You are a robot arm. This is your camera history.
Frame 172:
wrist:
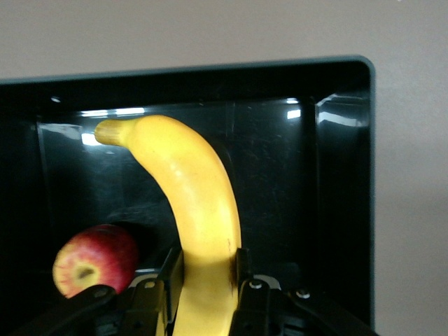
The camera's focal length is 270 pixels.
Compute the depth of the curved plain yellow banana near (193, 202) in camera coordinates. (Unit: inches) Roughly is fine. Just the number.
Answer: 6
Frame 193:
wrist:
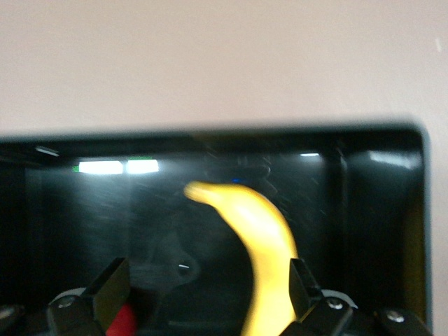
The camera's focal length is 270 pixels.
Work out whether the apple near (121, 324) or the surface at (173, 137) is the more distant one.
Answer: apple near (121, 324)
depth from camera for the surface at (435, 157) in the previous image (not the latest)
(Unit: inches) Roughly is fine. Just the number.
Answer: 11
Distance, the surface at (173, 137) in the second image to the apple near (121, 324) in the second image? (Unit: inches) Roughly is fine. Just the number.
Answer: 7
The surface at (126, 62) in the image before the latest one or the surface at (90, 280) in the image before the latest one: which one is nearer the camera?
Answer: surface at (90, 280) in the image before the latest one
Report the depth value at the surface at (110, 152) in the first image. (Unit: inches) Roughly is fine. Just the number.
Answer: 11
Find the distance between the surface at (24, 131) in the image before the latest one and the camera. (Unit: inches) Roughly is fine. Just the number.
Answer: 11
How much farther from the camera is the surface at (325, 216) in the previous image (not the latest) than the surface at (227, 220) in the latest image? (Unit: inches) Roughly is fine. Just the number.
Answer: 2
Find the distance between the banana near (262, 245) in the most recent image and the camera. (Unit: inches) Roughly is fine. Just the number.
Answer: 9
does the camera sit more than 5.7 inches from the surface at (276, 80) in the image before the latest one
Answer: Yep
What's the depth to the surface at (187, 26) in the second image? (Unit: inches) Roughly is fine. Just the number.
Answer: 10
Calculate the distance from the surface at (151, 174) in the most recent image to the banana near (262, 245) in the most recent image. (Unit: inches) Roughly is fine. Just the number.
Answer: 5
